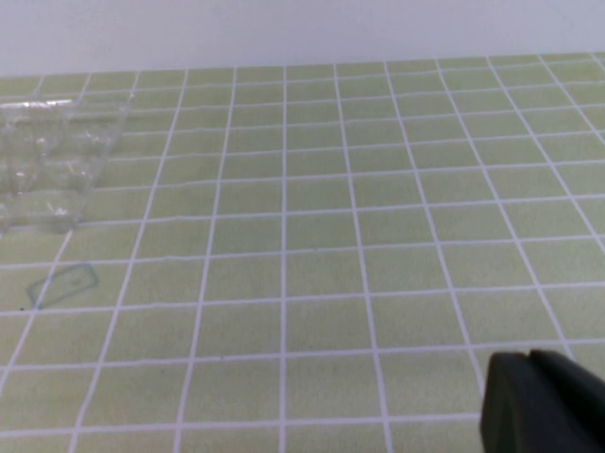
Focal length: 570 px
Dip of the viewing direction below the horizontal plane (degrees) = 39
